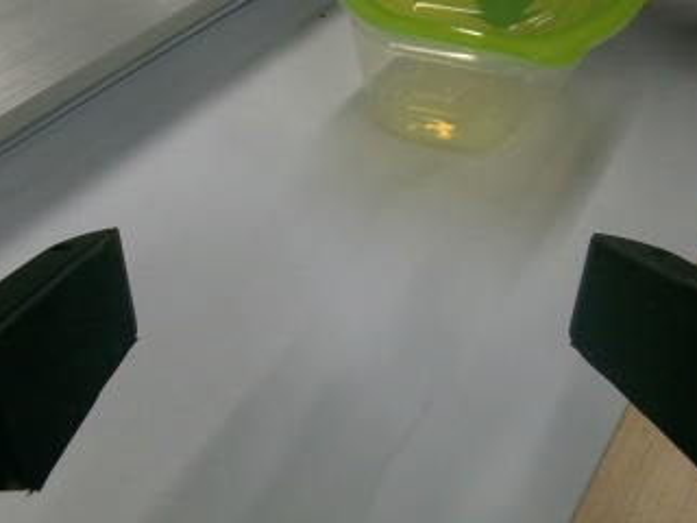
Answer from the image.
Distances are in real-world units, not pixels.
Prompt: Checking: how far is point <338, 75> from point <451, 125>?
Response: 5.9 centimeters.

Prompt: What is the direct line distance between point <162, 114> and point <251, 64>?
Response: 5.1 centimeters.

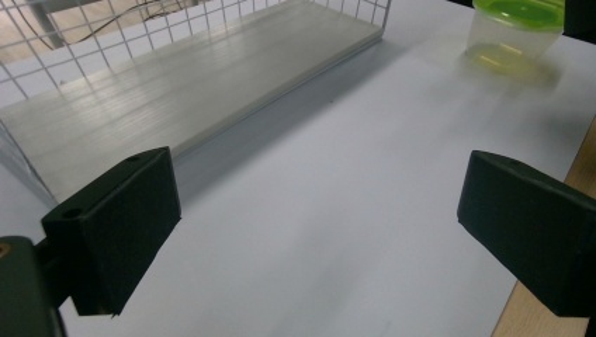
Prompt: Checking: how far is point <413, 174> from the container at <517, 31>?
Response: 21.2 centimeters.

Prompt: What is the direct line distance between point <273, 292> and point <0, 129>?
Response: 25.9 centimeters.

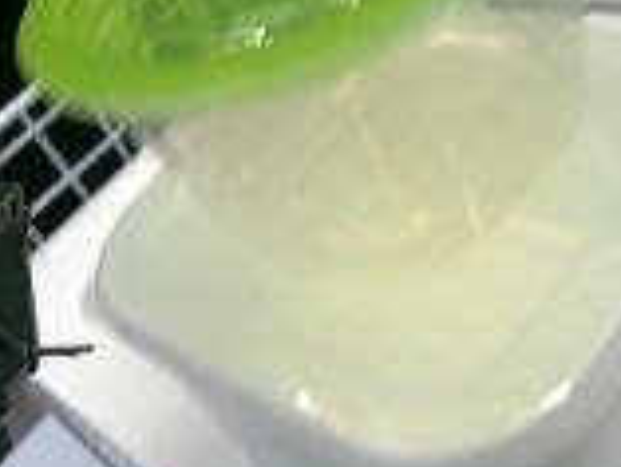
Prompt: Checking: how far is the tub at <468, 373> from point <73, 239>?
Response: 23.2 centimeters.

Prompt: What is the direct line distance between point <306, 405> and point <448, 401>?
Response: 2.6 centimeters.

